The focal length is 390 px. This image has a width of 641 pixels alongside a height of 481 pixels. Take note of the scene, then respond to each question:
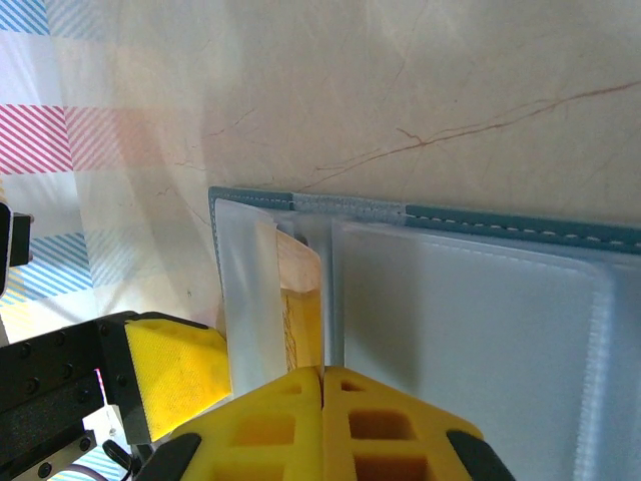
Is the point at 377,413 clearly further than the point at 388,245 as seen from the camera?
No

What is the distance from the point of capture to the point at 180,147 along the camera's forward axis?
0.195 meters

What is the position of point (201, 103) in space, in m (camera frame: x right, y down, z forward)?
(-0.049, -0.059, 0.168)

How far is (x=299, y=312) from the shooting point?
0.355 feet

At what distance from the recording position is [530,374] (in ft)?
0.239

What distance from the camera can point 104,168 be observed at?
1.128 ft

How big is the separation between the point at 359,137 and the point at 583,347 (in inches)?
2.57

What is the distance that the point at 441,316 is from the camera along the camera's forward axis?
87mm

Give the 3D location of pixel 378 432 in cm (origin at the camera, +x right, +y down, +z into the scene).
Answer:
(1.1, 3.5, 7.2)

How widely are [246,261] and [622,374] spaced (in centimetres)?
10.5

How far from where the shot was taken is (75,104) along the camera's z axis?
1.330 feet

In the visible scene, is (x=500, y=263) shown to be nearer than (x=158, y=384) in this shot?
Yes

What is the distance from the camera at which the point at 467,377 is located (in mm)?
84

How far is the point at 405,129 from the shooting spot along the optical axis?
0.289ft

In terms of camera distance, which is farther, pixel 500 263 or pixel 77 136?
pixel 77 136

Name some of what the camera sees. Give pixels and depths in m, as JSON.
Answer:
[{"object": "card", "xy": [300, 301], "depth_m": 0.107}]

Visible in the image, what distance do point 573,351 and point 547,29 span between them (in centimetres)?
5.3

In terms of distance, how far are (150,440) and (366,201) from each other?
16.2 centimetres
